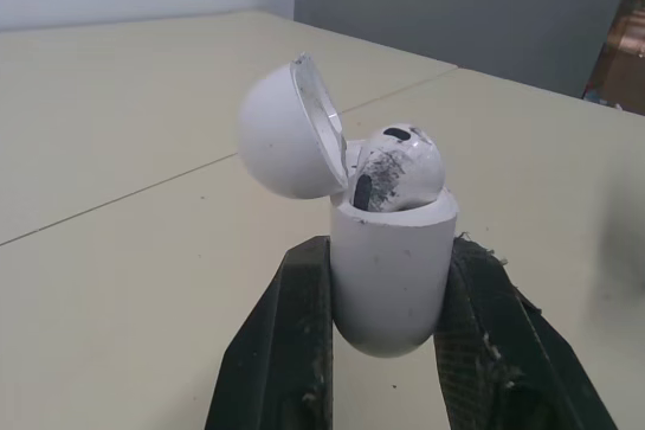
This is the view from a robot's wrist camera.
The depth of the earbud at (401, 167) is 70 millimetres.
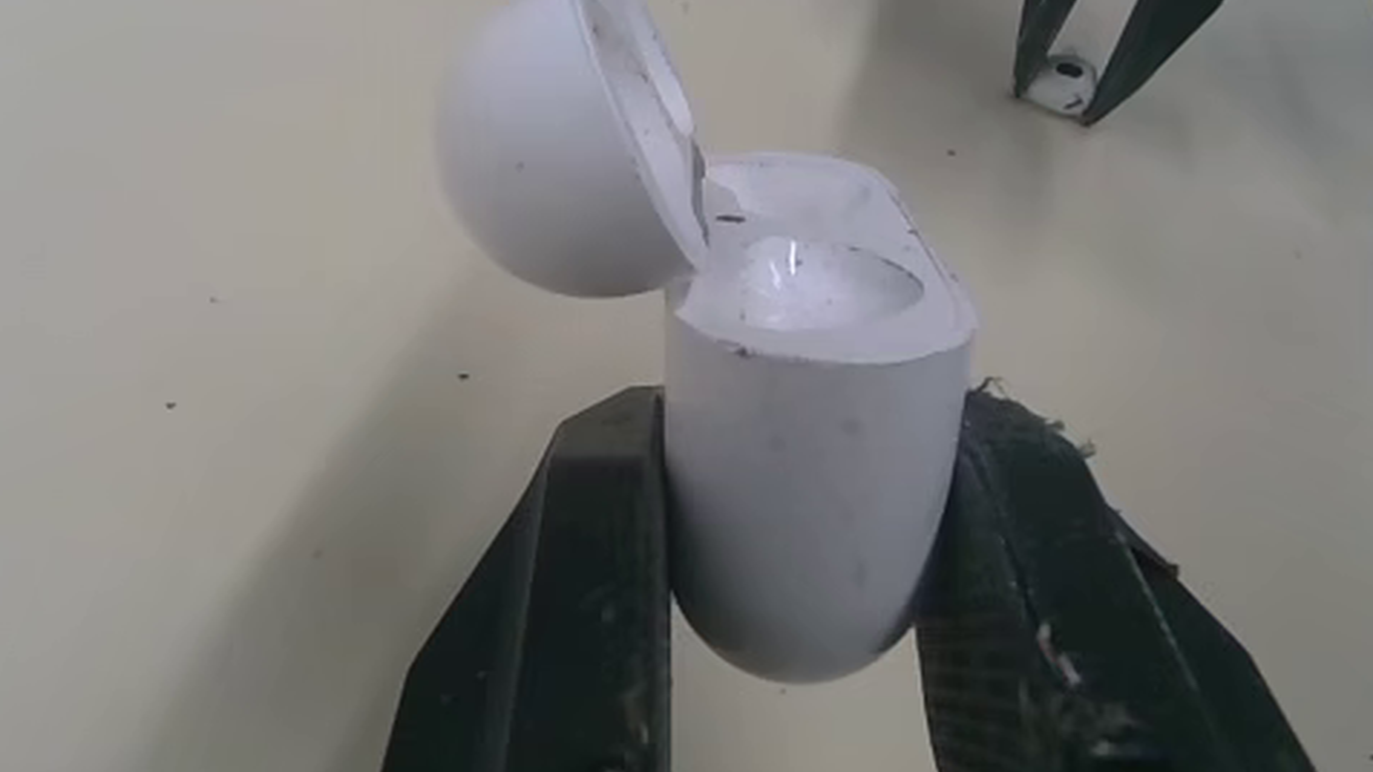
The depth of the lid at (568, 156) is 74 millimetres.
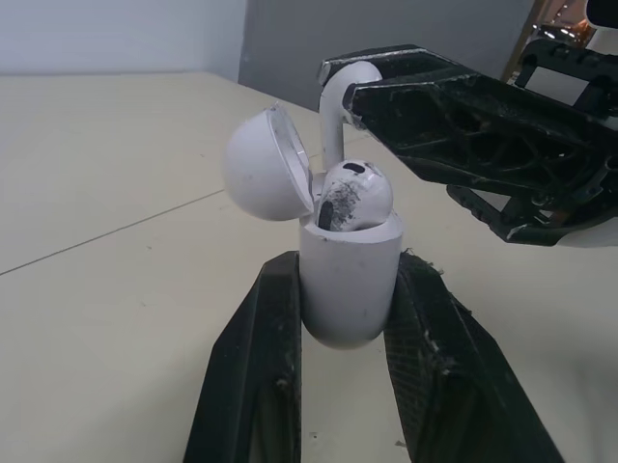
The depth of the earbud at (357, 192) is 70 millimetres.
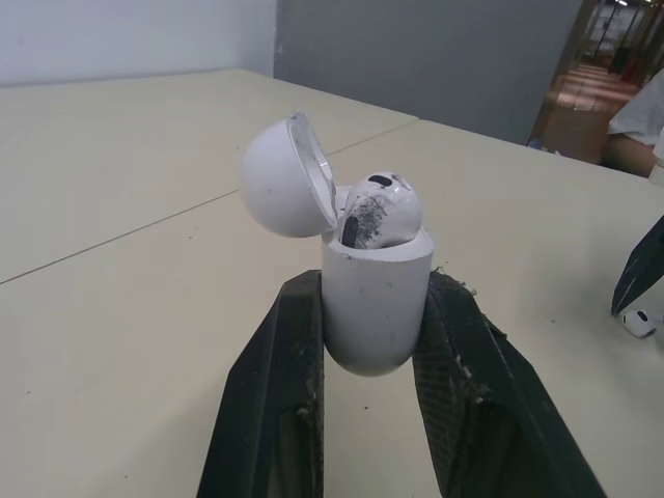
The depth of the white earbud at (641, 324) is 246 millimetres.
